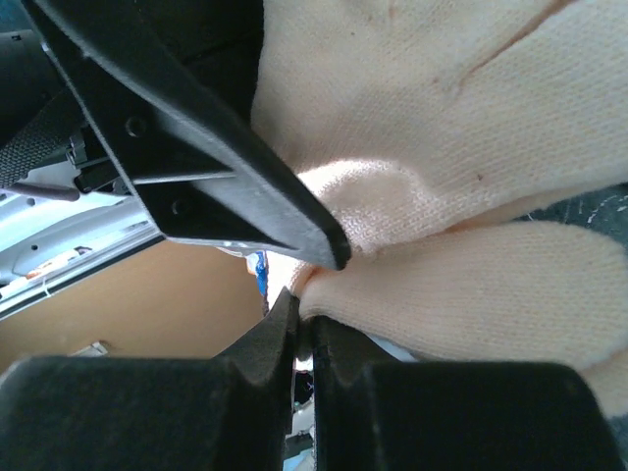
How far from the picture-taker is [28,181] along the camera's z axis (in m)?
0.252

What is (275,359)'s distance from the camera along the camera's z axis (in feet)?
0.244

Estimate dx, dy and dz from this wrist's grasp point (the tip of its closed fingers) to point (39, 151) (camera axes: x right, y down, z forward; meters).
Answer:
(-0.128, -0.061, 0.032)

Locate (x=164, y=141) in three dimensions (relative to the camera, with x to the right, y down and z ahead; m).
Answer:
(-0.049, -0.032, 0.125)

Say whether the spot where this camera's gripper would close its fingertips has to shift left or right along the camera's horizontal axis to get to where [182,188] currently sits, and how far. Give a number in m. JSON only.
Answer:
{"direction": "left", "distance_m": 0.044}

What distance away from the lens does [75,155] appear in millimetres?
226

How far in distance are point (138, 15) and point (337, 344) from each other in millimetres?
97

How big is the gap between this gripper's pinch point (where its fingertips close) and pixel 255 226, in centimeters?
4.7

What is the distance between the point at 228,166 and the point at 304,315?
0.045 meters

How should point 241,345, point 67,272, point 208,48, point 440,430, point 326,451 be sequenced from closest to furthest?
point 440,430, point 326,451, point 241,345, point 208,48, point 67,272

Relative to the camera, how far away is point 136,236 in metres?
0.736

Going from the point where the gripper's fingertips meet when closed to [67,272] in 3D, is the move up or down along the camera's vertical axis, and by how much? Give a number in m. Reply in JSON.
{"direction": "down", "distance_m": 0.043}

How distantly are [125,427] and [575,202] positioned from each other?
0.139 m

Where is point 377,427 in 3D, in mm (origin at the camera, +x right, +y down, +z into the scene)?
(5, 15, 30)

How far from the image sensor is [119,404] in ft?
0.100

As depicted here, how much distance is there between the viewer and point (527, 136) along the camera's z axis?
0.087 meters

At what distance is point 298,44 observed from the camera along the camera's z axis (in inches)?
4.53

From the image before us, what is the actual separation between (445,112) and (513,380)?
0.255 ft

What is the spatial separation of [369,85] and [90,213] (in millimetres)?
377

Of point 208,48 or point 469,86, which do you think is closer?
point 469,86

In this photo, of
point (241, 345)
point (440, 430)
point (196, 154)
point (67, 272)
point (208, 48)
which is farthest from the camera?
point (67, 272)

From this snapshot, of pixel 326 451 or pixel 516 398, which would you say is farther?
pixel 326 451

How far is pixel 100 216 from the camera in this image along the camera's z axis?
15.64 inches

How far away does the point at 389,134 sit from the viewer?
4.13 inches

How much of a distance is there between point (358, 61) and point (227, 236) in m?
0.063

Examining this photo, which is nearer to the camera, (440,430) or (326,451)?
(440,430)

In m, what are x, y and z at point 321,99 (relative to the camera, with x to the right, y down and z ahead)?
(0.002, -0.041, 0.113)
